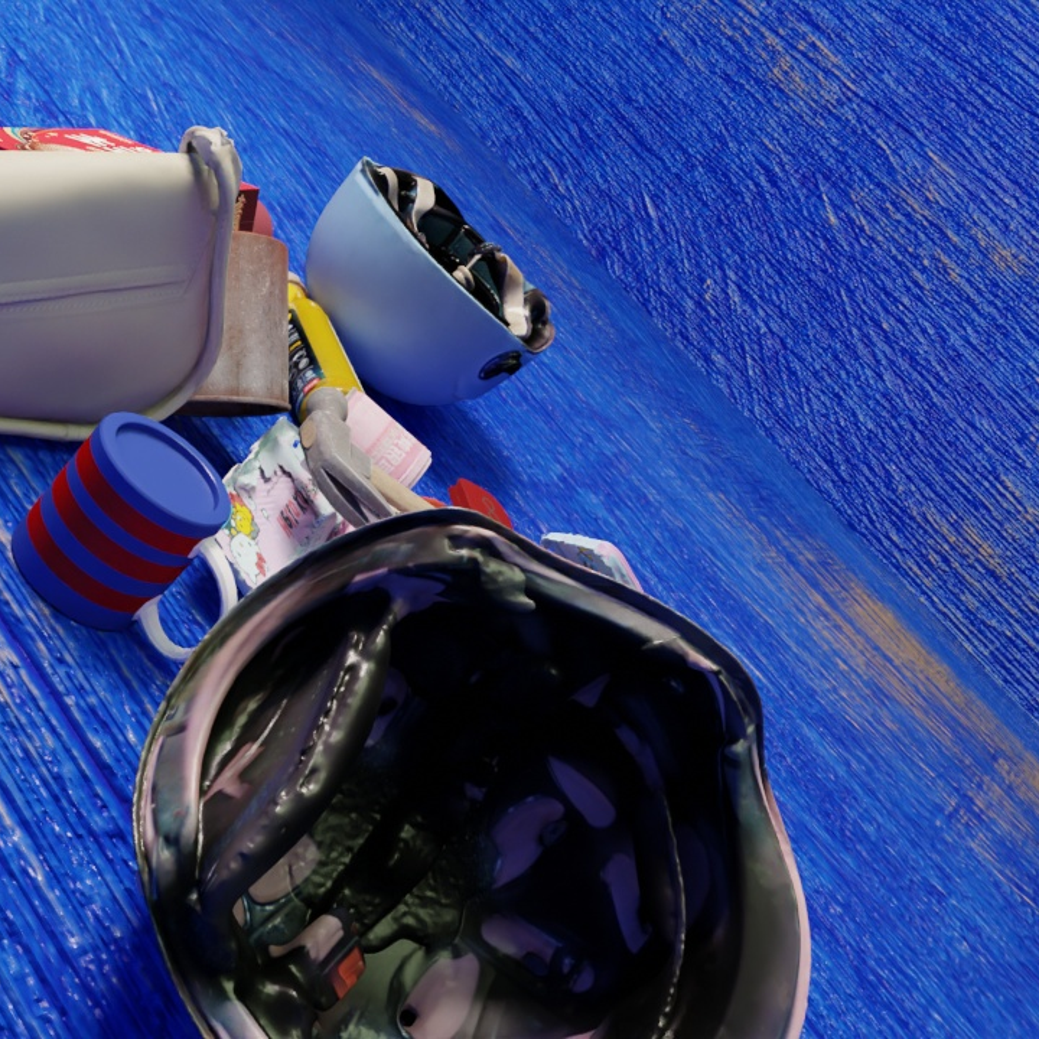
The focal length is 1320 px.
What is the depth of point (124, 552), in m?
0.60
